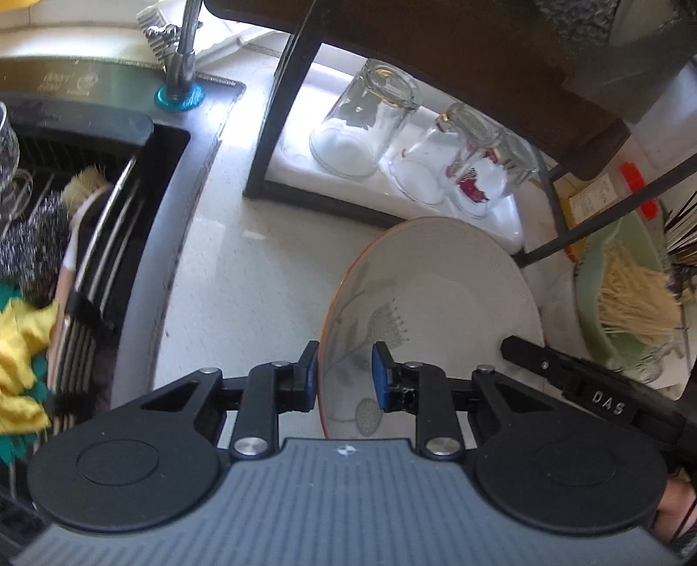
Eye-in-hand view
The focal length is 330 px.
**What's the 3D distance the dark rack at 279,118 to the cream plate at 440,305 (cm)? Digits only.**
14.7

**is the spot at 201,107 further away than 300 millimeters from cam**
No

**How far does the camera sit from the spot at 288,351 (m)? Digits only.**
0.197

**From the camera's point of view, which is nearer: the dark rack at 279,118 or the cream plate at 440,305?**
dark rack

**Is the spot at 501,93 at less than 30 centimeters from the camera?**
Yes

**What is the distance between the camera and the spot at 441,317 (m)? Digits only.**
0.203

